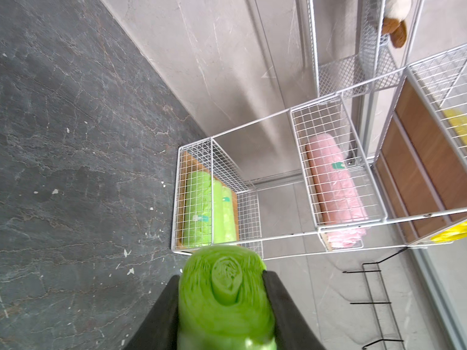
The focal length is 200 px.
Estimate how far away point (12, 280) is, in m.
0.170
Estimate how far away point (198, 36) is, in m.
0.400
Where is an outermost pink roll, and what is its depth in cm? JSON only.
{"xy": [342, 205], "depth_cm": 26.9}
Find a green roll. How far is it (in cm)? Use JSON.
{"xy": [227, 318], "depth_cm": 7.1}
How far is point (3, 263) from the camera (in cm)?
16.8
